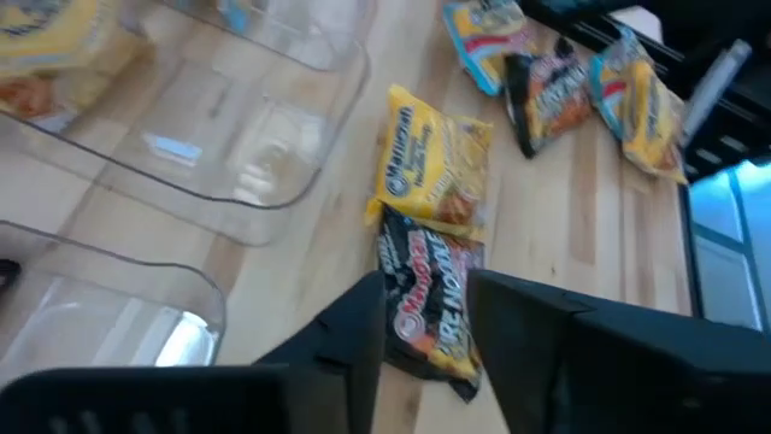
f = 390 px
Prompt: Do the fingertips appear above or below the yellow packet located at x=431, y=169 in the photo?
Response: below

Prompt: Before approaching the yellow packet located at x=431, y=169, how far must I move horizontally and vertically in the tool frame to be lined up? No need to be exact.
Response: 3 centimeters to the right, then 3 centimeters down

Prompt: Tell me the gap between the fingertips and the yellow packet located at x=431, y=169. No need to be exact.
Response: about 28 centimeters

